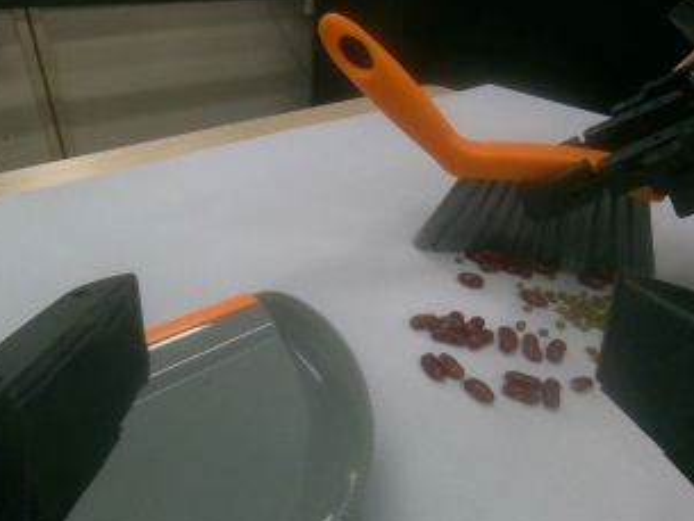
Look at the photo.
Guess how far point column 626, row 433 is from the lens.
Roughly 21.4cm.
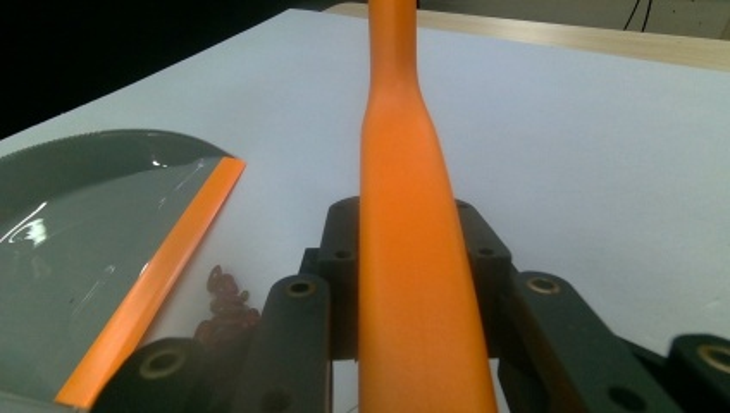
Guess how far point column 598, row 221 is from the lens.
Roughly 18.2cm.
